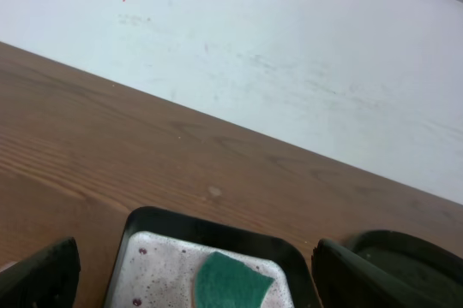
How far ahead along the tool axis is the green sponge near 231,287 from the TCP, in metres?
0.10

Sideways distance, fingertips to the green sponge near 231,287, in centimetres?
right: 3

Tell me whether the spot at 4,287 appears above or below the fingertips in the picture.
below

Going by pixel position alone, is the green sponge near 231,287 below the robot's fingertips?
yes

